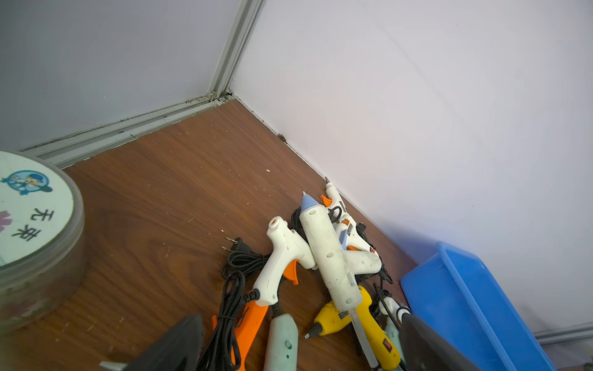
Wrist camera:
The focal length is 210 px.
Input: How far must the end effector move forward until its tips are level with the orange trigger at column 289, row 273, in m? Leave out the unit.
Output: 0.140
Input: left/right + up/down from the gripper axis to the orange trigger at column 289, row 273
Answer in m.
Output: left by 0.010, then down by 0.115
